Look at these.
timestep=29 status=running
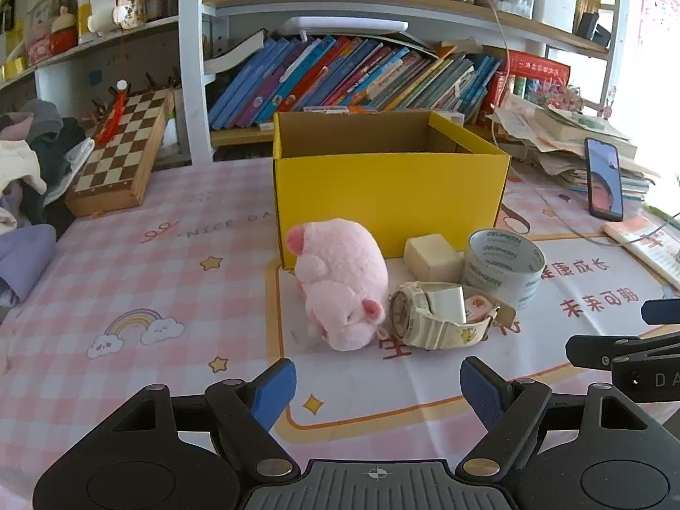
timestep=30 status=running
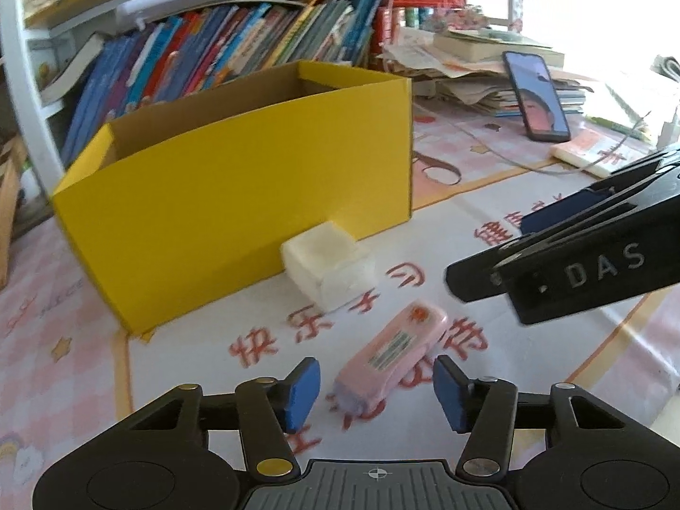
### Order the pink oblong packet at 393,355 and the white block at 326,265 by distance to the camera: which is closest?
The pink oblong packet.

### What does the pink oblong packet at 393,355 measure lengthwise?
7.5 cm.

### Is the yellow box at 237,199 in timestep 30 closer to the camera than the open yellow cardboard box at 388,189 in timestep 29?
Yes.

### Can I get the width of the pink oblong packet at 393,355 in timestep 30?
2.5 cm.

